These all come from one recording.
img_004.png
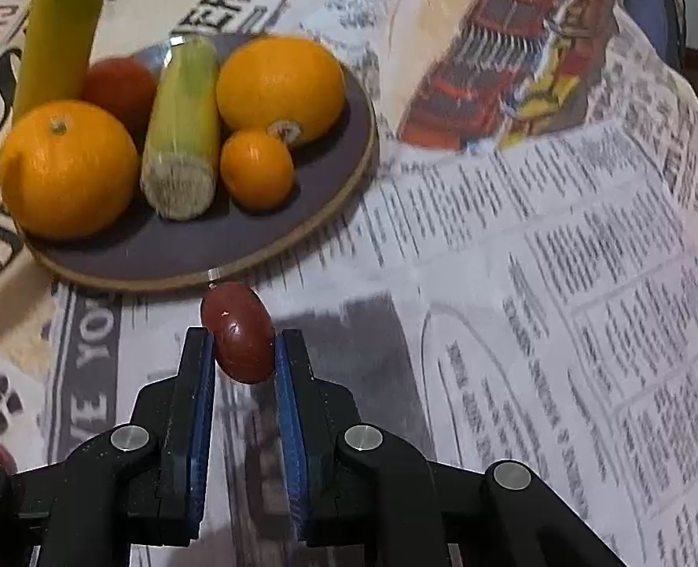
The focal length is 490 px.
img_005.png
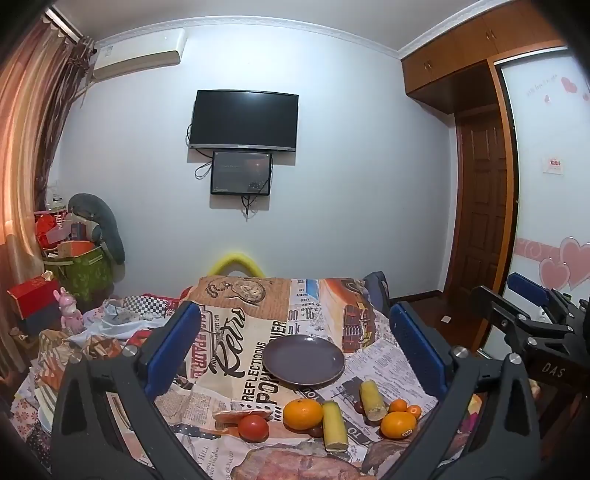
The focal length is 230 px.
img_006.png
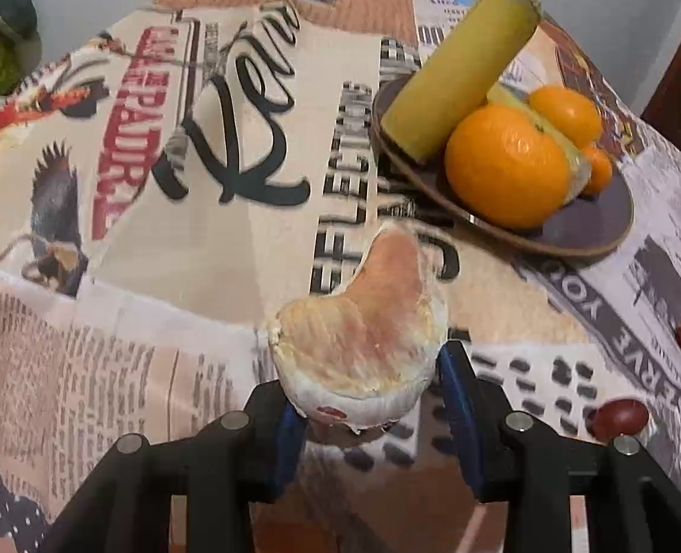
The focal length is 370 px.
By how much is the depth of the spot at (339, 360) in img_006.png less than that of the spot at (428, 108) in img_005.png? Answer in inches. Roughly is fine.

65

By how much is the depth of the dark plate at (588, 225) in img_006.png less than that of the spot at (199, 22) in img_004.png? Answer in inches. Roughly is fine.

5

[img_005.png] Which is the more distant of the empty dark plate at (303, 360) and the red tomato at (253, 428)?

empty dark plate

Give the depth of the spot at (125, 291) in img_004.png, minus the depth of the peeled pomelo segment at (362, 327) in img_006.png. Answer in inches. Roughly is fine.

3

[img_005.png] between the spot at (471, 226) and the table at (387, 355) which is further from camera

spot at (471, 226)

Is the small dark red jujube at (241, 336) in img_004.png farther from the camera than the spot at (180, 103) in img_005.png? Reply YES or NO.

NO

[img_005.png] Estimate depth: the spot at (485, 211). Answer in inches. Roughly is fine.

60

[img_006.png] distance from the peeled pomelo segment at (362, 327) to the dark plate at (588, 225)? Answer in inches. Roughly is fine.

7

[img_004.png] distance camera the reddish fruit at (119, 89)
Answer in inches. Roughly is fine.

9

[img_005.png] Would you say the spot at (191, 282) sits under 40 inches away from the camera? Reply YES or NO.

NO

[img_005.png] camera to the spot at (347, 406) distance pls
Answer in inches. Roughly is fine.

13

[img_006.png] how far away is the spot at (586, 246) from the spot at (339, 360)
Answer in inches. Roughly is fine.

6

